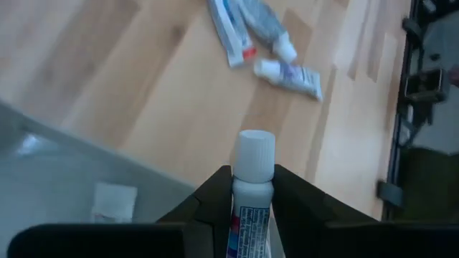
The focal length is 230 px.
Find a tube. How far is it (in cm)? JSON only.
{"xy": [225, 11], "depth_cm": 22.8}
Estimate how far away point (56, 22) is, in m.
0.171
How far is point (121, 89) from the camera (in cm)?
18.4
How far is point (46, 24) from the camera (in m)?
0.169
